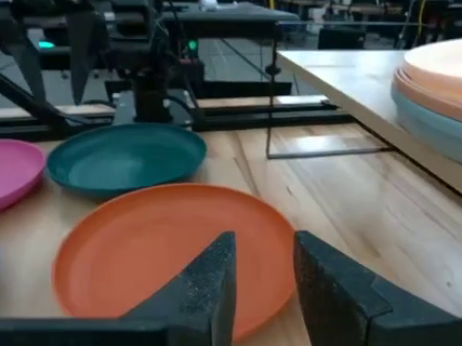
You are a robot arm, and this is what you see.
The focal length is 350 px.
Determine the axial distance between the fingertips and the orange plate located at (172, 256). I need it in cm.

~18.0 centimeters

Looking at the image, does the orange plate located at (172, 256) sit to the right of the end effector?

No

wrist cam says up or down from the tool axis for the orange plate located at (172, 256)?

Down

